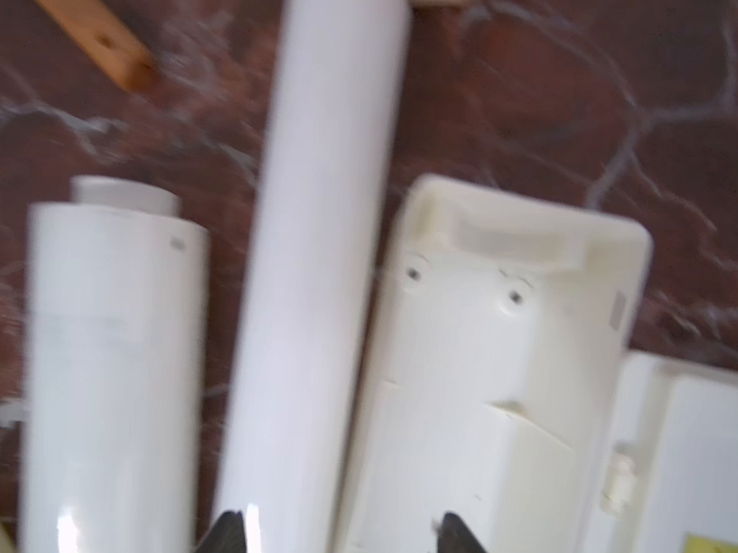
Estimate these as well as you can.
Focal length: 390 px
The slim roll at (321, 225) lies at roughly 16.4 centimetres from the camera.
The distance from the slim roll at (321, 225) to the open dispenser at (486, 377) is 11.9 centimetres.
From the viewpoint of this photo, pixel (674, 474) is 18.9 centimetres away.
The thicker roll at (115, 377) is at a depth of 14.5 centimetres.
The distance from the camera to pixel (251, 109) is 21.1 centimetres.
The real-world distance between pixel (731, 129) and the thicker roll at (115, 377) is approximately 32.5 centimetres.
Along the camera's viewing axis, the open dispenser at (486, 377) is 21.4 centimetres out.
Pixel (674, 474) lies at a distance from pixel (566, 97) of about 18.2 centimetres.
